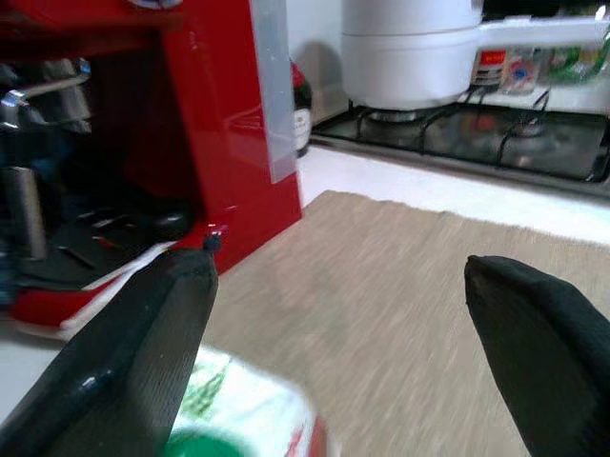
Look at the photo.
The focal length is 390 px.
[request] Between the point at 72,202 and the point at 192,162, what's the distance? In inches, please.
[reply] 5.9 in
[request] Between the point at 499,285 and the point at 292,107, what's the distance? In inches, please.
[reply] 11.3 in
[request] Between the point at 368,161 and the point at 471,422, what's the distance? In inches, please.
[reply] 14.3 in
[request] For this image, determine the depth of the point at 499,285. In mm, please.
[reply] 84 mm
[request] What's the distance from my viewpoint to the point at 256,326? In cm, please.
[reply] 26.9 cm
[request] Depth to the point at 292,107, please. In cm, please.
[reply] 33.8 cm
